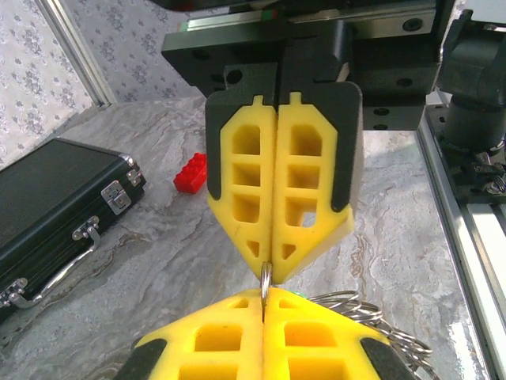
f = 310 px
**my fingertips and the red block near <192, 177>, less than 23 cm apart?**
No.

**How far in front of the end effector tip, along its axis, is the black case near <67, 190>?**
26.2 cm.

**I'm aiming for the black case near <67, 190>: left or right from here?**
Left.

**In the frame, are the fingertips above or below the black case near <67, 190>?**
Below.

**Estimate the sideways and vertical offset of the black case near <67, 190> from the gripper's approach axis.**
23.2 cm to the left and 8.8 cm down.

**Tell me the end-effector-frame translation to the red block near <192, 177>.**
9.2 cm to the left, 9.5 cm down and 31.9 cm forward.

